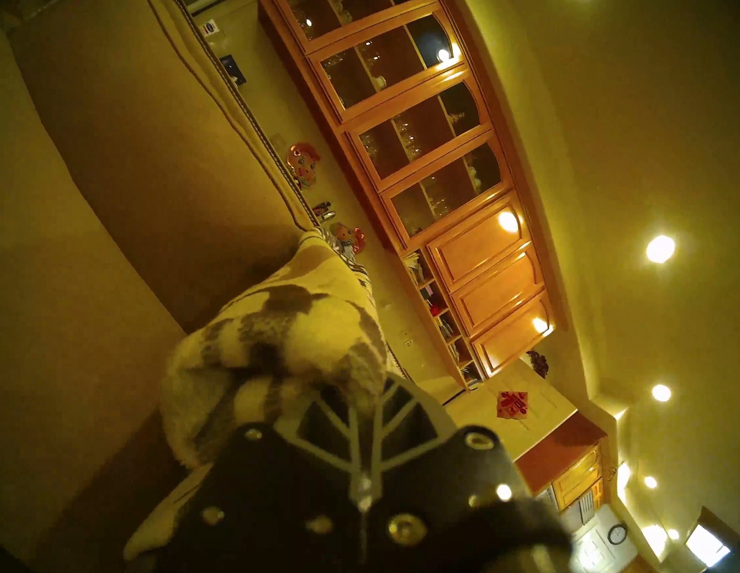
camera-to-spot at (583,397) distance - 2.96 metres.
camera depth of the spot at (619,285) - 2.11 metres.
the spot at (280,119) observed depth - 1.92 metres.
